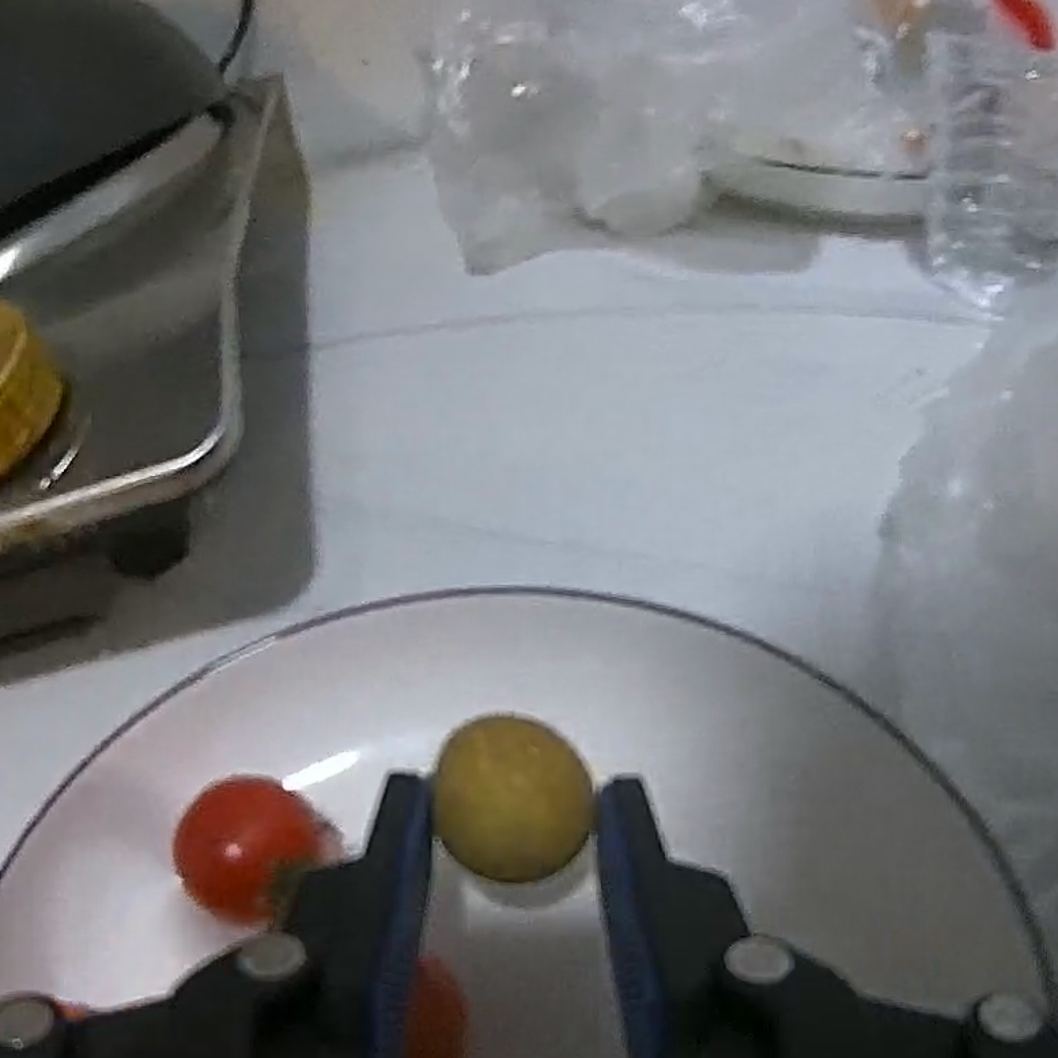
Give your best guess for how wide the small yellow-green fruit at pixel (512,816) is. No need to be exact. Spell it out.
Two centimetres.
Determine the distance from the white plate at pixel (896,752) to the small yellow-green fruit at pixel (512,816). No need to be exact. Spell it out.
Six centimetres.
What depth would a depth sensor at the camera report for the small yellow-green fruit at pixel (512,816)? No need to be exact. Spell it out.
Eleven centimetres.
